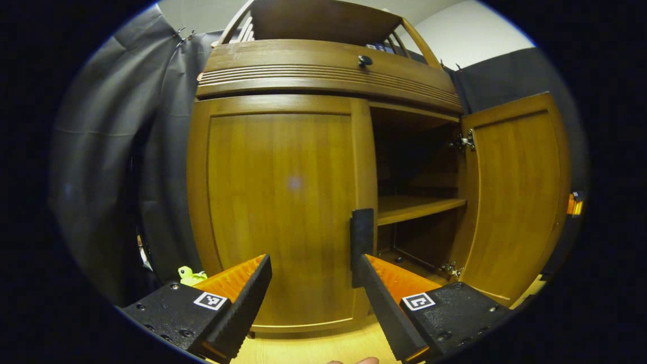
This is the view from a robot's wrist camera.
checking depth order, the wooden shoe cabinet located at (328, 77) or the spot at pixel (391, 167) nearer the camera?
wooden shoe cabinet located at (328, 77)

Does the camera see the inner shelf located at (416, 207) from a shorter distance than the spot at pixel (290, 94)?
nope

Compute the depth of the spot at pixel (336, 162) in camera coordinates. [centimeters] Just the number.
24.3

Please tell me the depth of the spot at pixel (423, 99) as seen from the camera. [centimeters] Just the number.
27.6

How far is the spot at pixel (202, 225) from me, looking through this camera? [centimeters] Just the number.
19.4

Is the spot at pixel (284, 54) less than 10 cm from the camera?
nope

